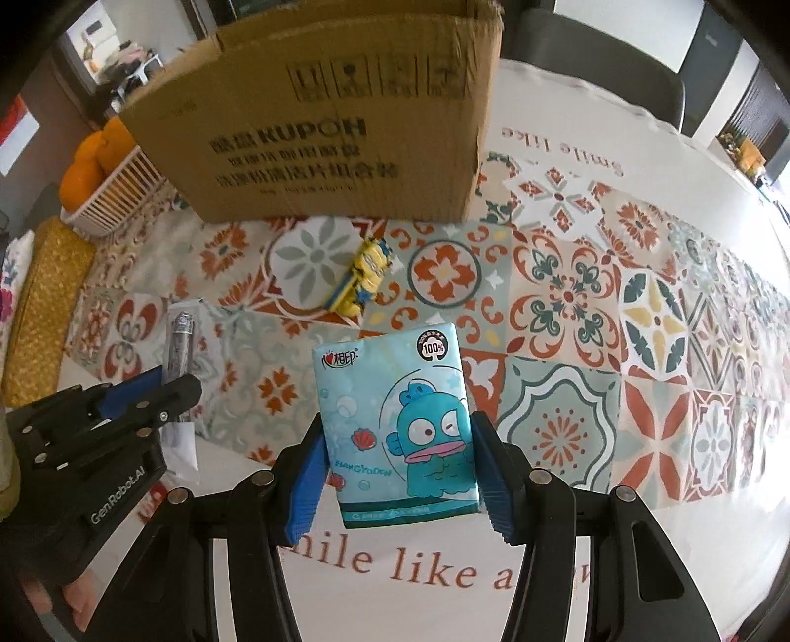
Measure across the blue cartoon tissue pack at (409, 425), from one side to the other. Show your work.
Real size: about 4.7 cm
Edges: (326, 436), (468, 418)
Apparent size = sqrt((468 - 326)^2 + (436 - 418)^2) = 143 px
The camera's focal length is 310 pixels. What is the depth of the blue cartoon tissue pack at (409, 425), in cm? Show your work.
Distance = focal length * real size / apparent size = 310 * 4.7 / 143 = 10.2 cm
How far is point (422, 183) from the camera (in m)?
0.173
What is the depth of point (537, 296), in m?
0.194
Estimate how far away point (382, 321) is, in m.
0.195
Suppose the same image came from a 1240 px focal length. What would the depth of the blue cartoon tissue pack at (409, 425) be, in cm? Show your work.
Distance = focal length * real size / apparent size = 1240 * 4.7 / 143 = 40.8 cm
